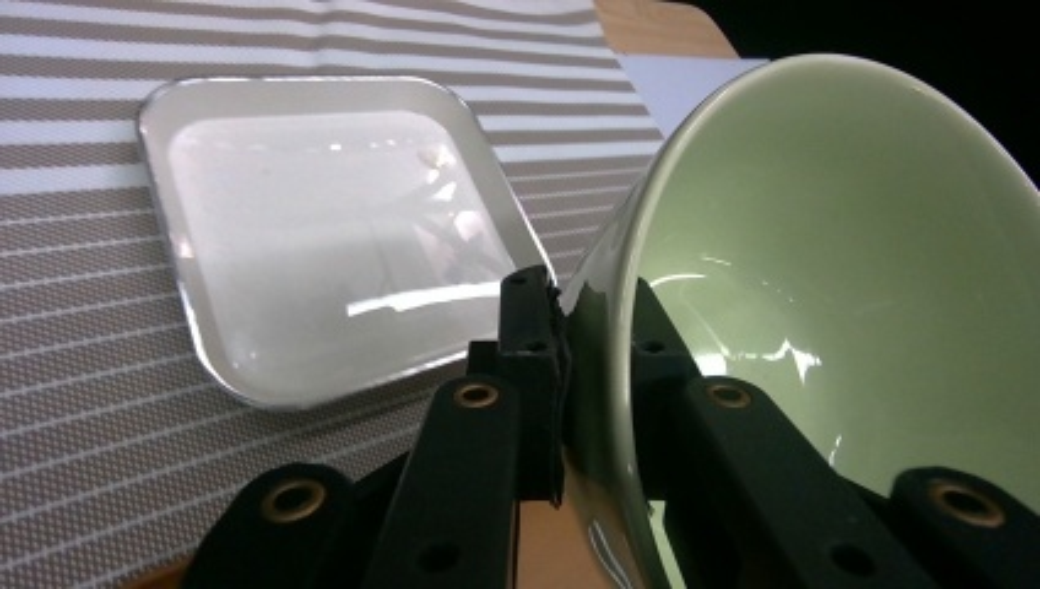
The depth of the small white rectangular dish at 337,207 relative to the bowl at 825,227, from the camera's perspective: farther.
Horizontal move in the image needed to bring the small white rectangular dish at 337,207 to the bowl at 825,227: right.
